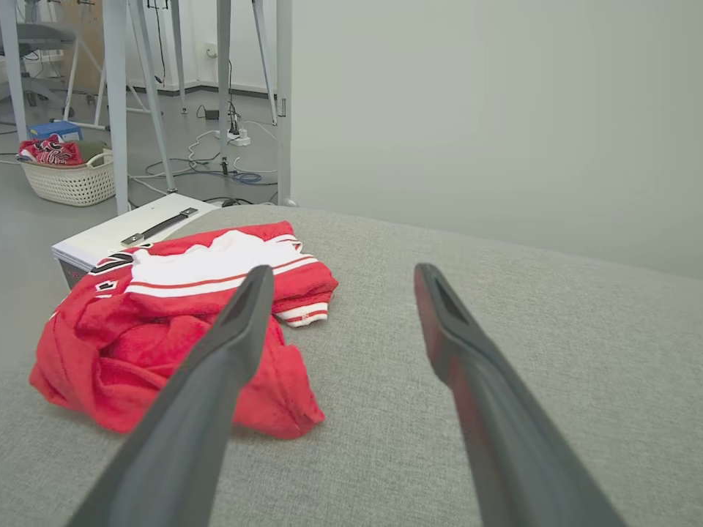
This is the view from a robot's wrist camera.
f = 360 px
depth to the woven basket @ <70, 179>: 107.6 centimeters
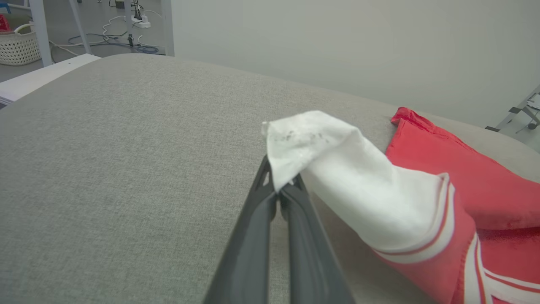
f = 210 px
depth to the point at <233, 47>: 62.3 centimeters
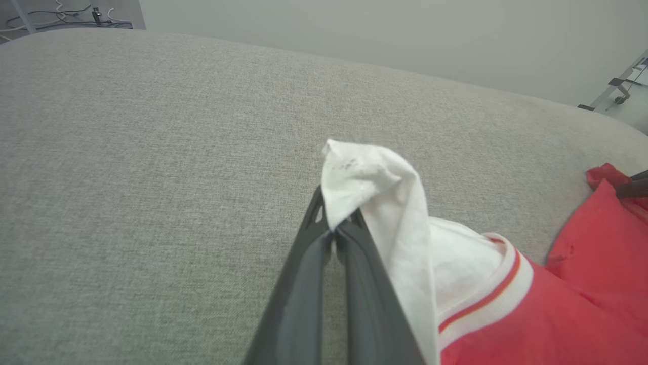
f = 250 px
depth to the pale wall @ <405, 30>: 52.6 centimeters
